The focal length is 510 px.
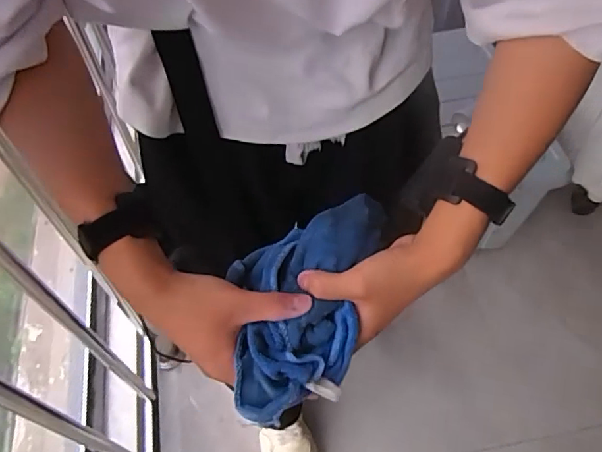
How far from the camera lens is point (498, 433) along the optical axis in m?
1.136

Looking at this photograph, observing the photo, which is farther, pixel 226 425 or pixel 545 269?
pixel 545 269

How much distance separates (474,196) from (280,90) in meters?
0.198

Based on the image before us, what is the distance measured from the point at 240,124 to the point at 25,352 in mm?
922

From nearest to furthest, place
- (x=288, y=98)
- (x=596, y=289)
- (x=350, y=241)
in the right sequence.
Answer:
1. (x=350, y=241)
2. (x=288, y=98)
3. (x=596, y=289)

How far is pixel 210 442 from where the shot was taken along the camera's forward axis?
3.615 ft

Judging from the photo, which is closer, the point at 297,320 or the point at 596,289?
the point at 297,320

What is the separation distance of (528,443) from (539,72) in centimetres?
101.2

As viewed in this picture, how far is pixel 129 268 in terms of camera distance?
0.368 meters

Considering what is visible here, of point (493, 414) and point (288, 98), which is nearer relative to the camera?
point (288, 98)

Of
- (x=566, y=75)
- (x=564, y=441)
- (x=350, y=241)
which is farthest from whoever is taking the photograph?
(x=564, y=441)

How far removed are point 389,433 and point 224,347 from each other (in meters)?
0.908

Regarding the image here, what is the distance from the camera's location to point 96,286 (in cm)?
114.1

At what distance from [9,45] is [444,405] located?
44.62 inches

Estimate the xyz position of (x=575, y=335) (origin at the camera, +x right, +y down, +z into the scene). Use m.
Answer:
(0.664, 0.265, 1.227)

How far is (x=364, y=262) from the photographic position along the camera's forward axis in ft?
1.288

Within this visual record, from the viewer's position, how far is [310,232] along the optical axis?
0.420 meters

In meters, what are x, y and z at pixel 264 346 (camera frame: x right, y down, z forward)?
(-0.028, 0.091, 0.383)

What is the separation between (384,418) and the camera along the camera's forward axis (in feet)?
3.844

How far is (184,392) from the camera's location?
1147 mm

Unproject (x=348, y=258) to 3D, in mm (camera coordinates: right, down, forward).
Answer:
(38, 26, 408)

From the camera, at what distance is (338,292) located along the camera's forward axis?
0.386m

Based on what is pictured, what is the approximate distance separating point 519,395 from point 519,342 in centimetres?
12.3
